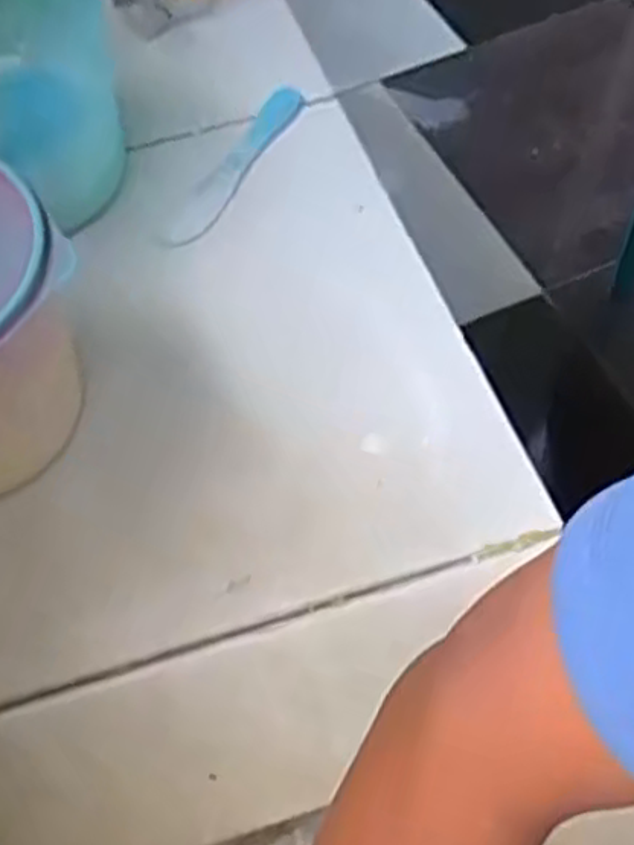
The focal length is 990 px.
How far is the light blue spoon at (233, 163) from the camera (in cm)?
73.6
